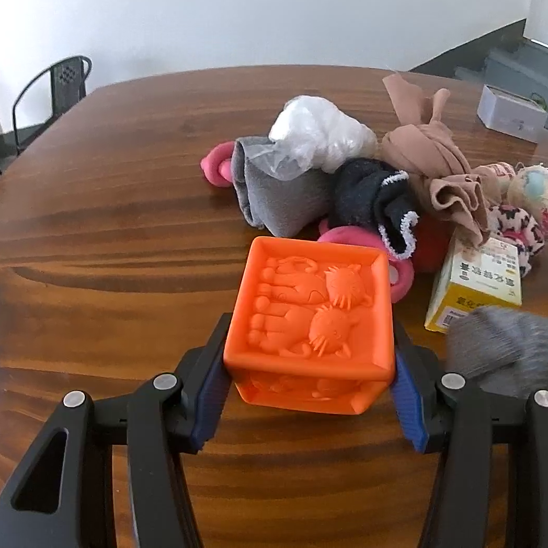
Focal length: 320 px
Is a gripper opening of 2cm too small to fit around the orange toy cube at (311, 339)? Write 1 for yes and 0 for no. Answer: 1
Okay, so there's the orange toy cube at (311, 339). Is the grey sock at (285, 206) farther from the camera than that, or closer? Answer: farther
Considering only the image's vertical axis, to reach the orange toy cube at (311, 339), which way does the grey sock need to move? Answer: down
